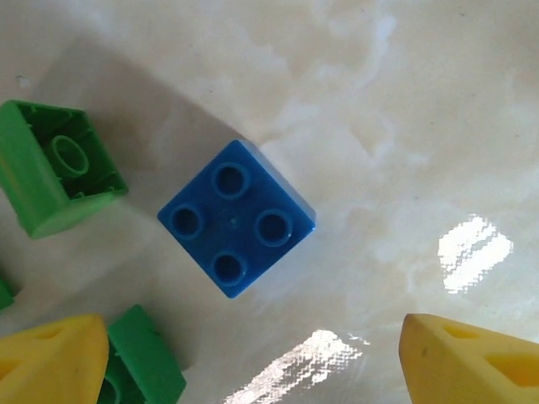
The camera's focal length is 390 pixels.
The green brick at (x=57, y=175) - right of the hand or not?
no

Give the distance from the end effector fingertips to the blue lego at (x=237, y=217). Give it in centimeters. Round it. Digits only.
3

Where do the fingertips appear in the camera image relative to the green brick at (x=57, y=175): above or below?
below

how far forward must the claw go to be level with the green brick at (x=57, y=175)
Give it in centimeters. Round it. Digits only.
3

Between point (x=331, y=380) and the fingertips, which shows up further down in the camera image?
point (x=331, y=380)

